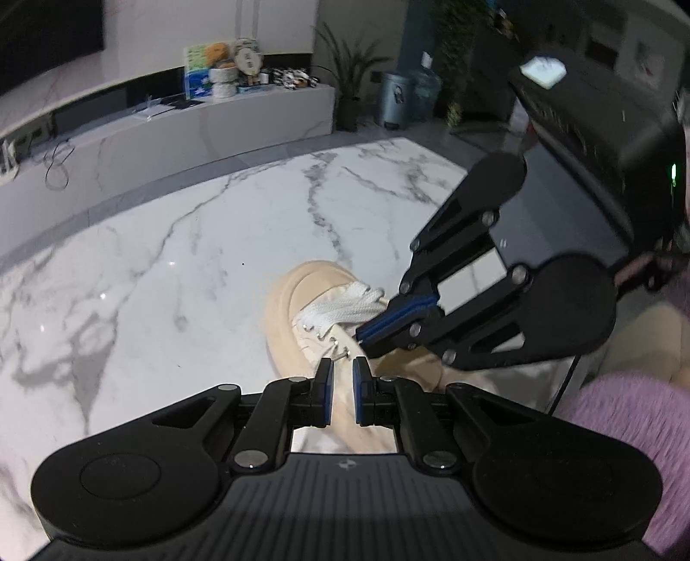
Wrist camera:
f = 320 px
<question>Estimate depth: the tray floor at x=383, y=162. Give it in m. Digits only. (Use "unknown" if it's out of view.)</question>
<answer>unknown</answer>
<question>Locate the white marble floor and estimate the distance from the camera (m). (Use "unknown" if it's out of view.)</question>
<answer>x=173, y=259, 0.37 m</answer>
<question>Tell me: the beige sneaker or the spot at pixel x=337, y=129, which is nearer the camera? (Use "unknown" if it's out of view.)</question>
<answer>beige sneaker</answer>
